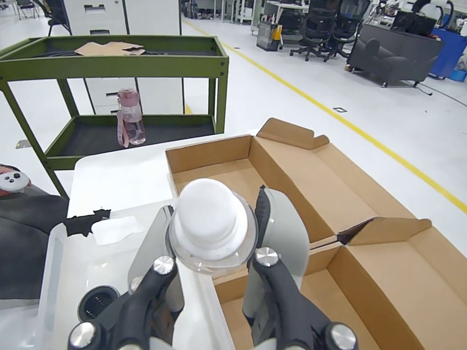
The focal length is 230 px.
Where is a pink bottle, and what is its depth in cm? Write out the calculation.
Location: (131, 123)
Endpoints: (117, 119), (141, 115)
Apparent size = sqrt((141 - 117)^2 + (119 - 115)^2) = 24 px
Physical size: about 9.7 cm
Depth = focal length * physical size / apparent size = 230 * 9.7 / 24 = 93.0 cm
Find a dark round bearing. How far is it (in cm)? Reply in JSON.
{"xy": [97, 301], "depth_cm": 29.4}
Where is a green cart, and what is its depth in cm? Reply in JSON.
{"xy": [117, 67], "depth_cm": 59.2}
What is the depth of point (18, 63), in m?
0.559
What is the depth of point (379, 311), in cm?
29.2
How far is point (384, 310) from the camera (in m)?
0.285
